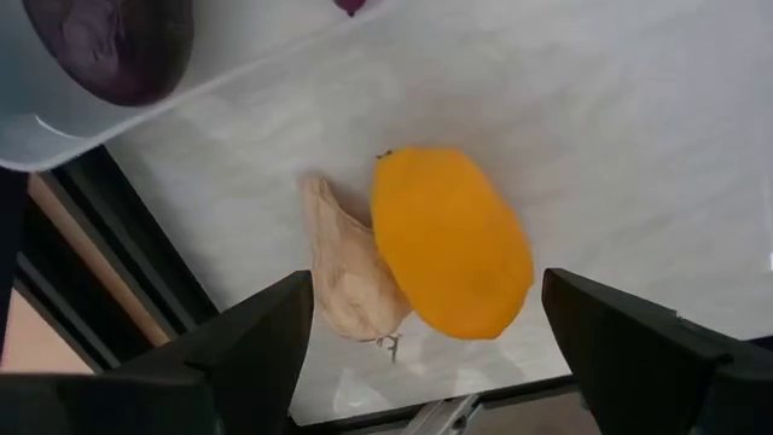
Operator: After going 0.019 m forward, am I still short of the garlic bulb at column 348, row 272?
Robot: yes
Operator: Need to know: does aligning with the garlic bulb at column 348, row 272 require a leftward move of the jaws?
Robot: yes
